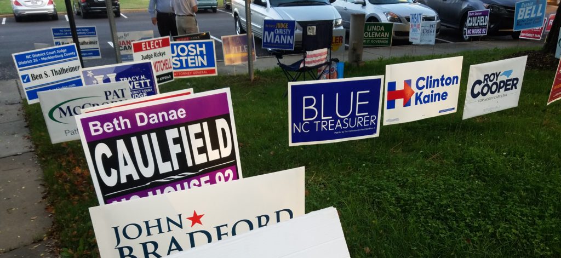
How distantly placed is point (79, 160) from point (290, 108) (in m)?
2.70

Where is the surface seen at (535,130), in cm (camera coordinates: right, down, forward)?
(331, 2, 543)

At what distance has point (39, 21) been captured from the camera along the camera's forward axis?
1833 cm

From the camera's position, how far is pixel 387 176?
4.36 metres

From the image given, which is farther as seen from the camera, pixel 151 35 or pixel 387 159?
pixel 151 35

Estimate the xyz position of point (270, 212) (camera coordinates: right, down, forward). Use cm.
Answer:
(-5, 43, 217)

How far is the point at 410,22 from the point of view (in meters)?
9.92

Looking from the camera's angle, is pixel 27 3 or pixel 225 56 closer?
pixel 225 56

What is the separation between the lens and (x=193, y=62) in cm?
732

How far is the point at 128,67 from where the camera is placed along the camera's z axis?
4559 millimetres

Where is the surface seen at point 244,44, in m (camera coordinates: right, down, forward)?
(-0.72, -1.67, 8.24)

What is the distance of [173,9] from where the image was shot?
27.6 feet

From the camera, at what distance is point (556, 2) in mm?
24531

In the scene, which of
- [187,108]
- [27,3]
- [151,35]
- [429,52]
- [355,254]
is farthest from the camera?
[27,3]

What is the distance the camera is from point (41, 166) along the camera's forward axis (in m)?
4.84

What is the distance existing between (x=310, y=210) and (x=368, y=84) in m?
1.38

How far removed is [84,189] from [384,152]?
3.30 metres

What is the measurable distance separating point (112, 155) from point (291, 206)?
1097mm

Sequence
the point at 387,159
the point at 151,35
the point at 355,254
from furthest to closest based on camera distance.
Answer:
1. the point at 151,35
2. the point at 387,159
3. the point at 355,254

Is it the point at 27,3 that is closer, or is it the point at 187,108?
the point at 187,108

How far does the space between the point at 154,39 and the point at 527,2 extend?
7584 mm

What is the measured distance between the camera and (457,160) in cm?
472

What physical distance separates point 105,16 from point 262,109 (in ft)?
53.9
